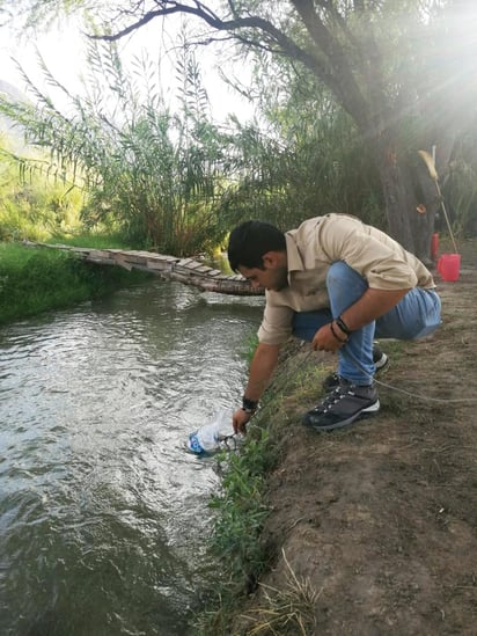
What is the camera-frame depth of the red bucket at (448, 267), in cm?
484.6
